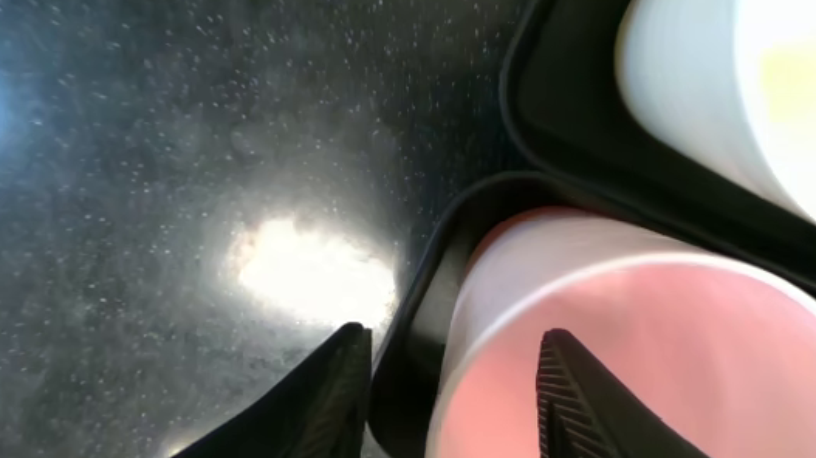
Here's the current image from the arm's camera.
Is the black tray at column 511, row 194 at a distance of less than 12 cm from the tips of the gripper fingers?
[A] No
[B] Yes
[B]
